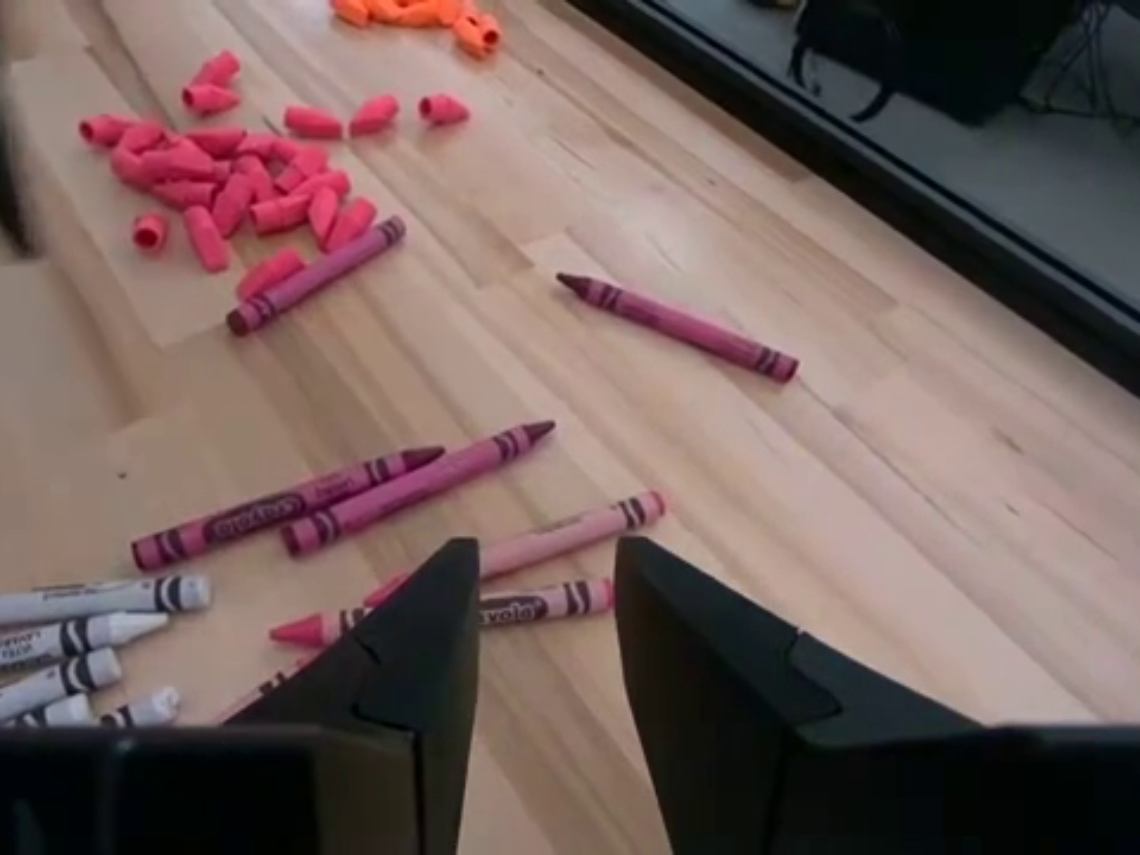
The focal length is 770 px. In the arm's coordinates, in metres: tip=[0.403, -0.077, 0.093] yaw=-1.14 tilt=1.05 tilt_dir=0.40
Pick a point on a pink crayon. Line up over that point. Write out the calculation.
Pink crayon: pixel (499, 450)
Where the gripper would land: (505, 767)
Error right in the image: about -0.001 m
Error up in the image: about 0.091 m
Image right, in the arm's axes = (cos(yaw), sin(yaw)) = (cos(-1.14), sin(-1.14)) = (0.418, -0.909)
Image up, in the arm's axes = (-sin(yaw), cos(yaw)) = (0.909, 0.418)
Move = error right * image right + error up * image up = -0.001 * (0.418, -0.909) + 0.091 * (0.909, 0.418) = (0.082, 0.039) m
Goal = tip + move = (0.403, -0.077) + (0.082, 0.039) = (0.485, -0.038) m
Length of the move = sqrt(0.082^2 + 0.039^2) = 0.091 m
Lined up already (within 0.02 m)? 0.091 >= 0.02, so no
